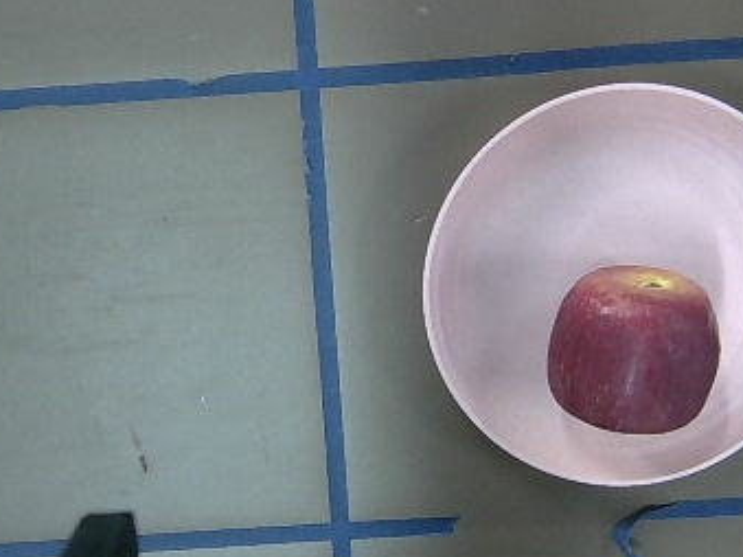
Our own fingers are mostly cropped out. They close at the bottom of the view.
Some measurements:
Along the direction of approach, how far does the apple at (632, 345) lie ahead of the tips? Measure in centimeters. 28.6 cm
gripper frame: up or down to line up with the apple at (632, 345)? down
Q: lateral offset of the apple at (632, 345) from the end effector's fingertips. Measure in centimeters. 9.6 cm to the right
